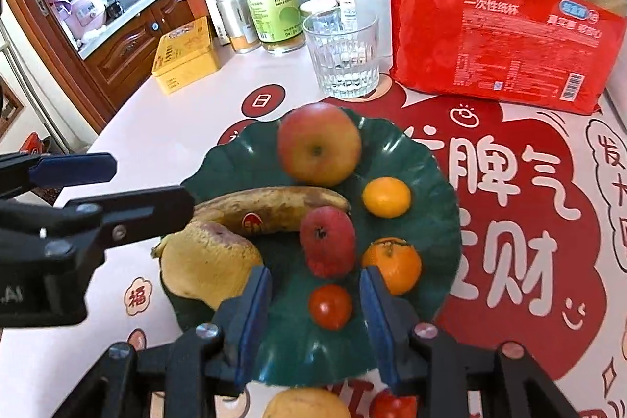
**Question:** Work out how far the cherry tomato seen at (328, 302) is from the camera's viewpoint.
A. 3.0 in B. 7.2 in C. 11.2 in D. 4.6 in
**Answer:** B. 7.2 in

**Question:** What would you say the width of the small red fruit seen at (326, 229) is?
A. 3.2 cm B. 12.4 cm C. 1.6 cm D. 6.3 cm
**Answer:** A. 3.2 cm

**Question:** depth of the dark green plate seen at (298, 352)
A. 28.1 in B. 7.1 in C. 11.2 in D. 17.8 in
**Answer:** B. 7.1 in

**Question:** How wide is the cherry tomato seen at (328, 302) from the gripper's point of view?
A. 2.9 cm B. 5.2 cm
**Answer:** A. 2.9 cm

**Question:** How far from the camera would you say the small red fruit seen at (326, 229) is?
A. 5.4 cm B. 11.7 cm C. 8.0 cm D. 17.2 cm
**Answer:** D. 17.2 cm

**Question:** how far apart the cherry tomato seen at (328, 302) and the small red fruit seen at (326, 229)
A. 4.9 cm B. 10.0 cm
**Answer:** A. 4.9 cm

